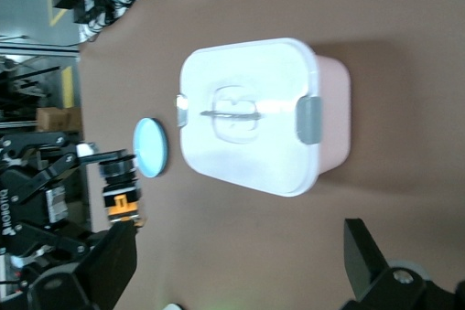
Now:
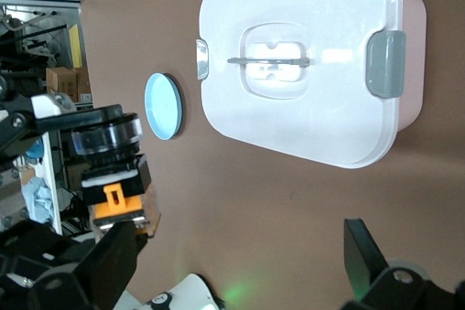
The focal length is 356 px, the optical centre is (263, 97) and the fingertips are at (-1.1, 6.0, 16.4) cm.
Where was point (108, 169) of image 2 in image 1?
[118, 186]
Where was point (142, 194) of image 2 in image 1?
[137, 201]
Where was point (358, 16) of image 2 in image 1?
[290, 84]
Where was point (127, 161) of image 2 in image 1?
[129, 181]
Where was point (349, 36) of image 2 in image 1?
[285, 98]
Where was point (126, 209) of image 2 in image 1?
[128, 210]
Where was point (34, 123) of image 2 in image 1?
[78, 160]
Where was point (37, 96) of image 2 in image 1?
[80, 143]
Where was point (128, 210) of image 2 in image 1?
[129, 210]
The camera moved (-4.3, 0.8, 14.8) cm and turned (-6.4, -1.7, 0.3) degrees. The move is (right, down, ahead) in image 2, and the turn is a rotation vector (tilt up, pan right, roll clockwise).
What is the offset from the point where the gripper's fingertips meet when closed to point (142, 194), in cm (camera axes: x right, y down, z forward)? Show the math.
Same point in image 1: (137, 201)
Lens distortion: small
Without the rotation = (137, 201) rotated by (6.4, 1.7, -0.3) degrees = (152, 159)
Shift in y = 159 - 194 = -35 px
Pixels from centre = 159 - 97 = 62 px
Depth = (focal length * move down - pixels from centre * move ahead) / shift = (356 * 0.8 - 62 * 14.8) / (-35) = (284.8 - 917.6) / (-35) = -632.8 / (-35) = 18.1 cm
Right of the camera = (x - centre x) * depth / focal length = (142 - 263) * 18.1 / 356 = -6.2 cm
Down from the camera = (y - centre y) * depth / focal length = (194 - 97) * 18.1 / 356 = 4.9 cm
From the fingertips = (right, down, depth) - fingertips = (-6.2, 4.9, 18.1) - (-1.1, 6.0, 16.4) = (-5.1, -1.1, 1.7) cm
Between the fingers? no
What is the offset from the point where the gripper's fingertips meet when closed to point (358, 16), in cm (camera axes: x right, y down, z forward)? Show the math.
Same point in image 1: (290, 84)
Lens distortion: small
Without the rotation = (290, 84) rotated by (6.4, 1.7, -0.3) degrees = (301, 44)
Shift in x = 301 - 358 = -57 px
Pixels from centre = 301 - 263 = 38 px
Depth = (focal length * move right - pixels from centre * move ahead) / shift = (356 * (-4.3) - 38 * 14.8) / (-57) = (-1530.8 - 562.4) / (-57) = -2093.2 / (-57) = 36.7 cm
Right of the camera ~ 9.9 cm
Down from the camera ~ -8.5 cm
From the fingertips = (right, down, depth) - fingertips = (9.9, -8.5, 36.7) - (-1.1, 6.0, 16.4) = (11.0, -14.5, 20.3) cm
Between the fingers? no
